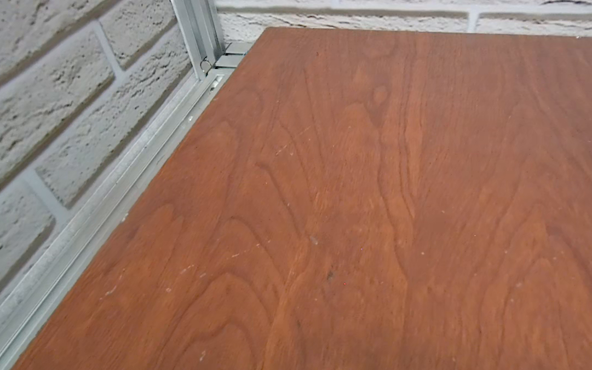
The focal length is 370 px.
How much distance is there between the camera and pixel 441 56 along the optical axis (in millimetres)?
360

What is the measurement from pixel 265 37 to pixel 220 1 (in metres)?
0.071

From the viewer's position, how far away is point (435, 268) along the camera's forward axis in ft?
0.636

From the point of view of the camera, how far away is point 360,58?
1.240 ft

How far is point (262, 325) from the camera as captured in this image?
0.186 m

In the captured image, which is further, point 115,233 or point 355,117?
point 355,117

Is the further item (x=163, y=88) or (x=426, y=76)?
(x=163, y=88)

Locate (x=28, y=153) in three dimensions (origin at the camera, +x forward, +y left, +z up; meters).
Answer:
(0.291, 0.190, 0.018)

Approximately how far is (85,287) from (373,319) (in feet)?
0.550

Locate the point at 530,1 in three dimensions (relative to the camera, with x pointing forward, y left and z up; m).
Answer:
(0.361, -0.229, 0.163)

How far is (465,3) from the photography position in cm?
38.0

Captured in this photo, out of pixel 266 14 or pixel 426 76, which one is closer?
pixel 426 76

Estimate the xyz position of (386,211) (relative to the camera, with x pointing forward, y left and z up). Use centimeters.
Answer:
(23.0, -5.8, -1.7)

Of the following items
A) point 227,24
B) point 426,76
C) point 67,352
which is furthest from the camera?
point 227,24

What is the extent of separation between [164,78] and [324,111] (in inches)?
8.08

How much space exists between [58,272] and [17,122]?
4.12 inches

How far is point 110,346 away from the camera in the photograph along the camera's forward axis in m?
0.192

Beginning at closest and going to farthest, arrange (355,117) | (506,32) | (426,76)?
(355,117) → (426,76) → (506,32)

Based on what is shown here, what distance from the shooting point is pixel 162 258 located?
0.757ft

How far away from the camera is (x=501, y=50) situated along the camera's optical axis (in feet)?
1.162

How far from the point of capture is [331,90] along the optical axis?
34.3 cm

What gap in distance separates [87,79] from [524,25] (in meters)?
0.408
